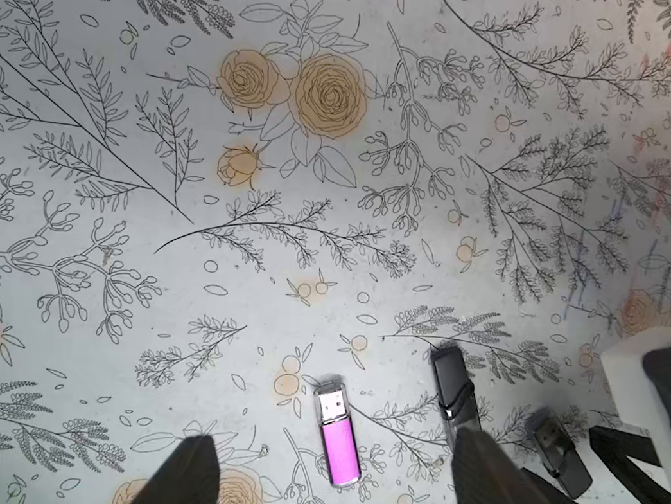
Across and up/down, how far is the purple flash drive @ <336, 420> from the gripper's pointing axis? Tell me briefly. It's 0.6 cm right and 10.3 cm down.
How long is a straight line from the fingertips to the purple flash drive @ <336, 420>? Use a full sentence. The separation between the fingertips and the purple flash drive @ <336, 420> measures 13.4 cm.
